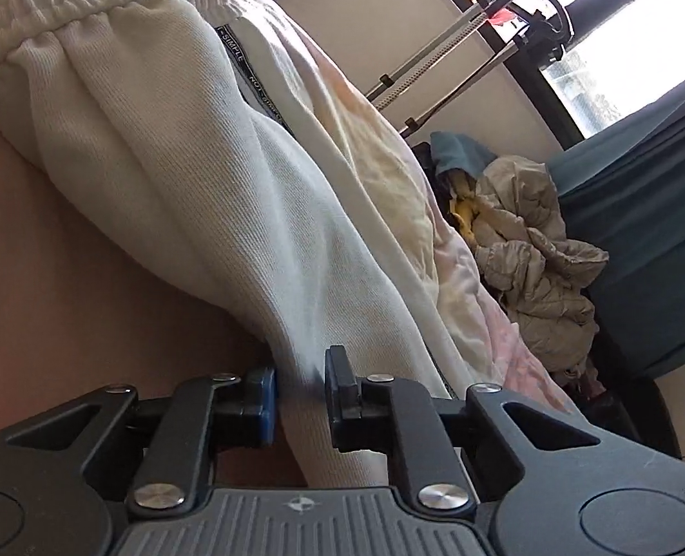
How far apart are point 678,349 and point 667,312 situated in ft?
0.824

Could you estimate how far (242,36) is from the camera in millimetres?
300

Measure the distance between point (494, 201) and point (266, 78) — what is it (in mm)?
1154

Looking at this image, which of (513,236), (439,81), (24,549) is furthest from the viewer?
(439,81)

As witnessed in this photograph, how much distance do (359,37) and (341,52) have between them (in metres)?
0.087

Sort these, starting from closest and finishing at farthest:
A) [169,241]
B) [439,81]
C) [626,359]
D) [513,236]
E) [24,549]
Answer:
[24,549], [169,241], [513,236], [439,81], [626,359]

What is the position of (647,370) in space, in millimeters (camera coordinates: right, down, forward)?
(1478, 467, 1964)

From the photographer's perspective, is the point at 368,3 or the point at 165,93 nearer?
the point at 165,93

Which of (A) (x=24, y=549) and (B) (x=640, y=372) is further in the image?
(B) (x=640, y=372)

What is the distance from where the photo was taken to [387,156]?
49.1cm

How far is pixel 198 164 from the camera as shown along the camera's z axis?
0.143 metres

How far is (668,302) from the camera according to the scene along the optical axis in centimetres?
176.0

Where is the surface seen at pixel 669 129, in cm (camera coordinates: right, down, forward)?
(119.3, -50.0, 138.7)

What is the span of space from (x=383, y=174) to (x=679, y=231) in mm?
1703

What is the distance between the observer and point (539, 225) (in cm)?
146.9

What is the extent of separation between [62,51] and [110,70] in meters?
0.027

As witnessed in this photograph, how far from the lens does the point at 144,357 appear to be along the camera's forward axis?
0.179 meters

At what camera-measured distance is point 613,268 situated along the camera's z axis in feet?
5.615

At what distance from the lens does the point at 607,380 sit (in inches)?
76.97

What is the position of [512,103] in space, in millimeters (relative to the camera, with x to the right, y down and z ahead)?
(630, -619, 1599)

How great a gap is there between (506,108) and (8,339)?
1.752m

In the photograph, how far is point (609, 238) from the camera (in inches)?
66.64

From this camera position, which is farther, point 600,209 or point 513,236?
point 600,209
